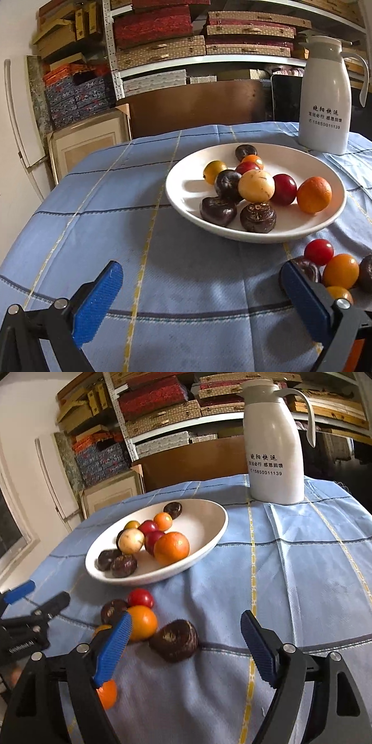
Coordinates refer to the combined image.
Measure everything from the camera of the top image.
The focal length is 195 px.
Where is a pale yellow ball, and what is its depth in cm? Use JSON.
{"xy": [256, 186], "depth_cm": 21.1}
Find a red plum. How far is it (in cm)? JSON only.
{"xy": [284, 189], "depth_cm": 22.6}
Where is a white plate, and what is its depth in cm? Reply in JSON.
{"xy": [179, 203], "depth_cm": 23.4}
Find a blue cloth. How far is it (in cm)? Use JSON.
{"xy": [109, 222], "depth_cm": 26.9}
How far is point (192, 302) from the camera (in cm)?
16.3
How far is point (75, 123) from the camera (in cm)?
101.0
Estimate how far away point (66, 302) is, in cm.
6.3
